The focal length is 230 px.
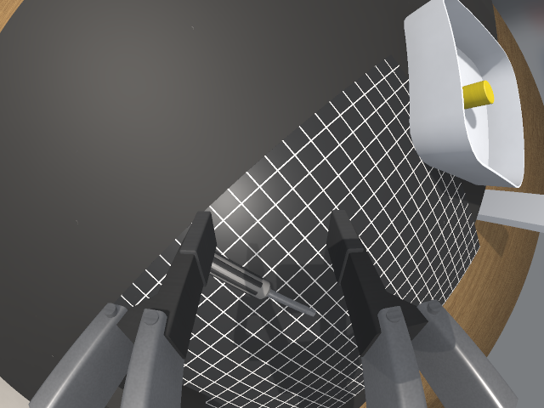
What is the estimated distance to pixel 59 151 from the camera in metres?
0.139

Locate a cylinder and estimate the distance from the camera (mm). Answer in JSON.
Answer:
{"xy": [478, 94], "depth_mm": 185}

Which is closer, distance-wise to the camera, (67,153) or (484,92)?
(67,153)

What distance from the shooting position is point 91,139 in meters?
0.146

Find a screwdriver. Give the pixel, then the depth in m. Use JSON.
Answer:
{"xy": [251, 283], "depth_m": 0.170}

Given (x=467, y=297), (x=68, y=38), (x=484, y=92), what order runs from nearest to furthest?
(x=68, y=38), (x=484, y=92), (x=467, y=297)

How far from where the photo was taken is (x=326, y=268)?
0.202 meters

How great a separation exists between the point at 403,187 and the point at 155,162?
0.760ft

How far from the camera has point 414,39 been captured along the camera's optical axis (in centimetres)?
18.6

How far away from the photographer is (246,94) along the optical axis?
0.172 meters

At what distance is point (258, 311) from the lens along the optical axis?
0.191 m

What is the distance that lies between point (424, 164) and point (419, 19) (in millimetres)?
177

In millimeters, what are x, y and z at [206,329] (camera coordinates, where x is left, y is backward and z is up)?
(59, -182, -113)

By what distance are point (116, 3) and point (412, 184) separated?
1.182 ft

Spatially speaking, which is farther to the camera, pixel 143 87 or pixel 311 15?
pixel 311 15

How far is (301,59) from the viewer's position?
178 millimetres

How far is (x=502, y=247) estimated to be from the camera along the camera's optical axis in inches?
59.30

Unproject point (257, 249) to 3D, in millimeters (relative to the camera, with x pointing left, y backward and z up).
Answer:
(12, -185, -37)

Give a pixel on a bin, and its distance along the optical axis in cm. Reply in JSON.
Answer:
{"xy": [445, 101], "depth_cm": 15.8}

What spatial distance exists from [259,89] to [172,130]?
7.7cm
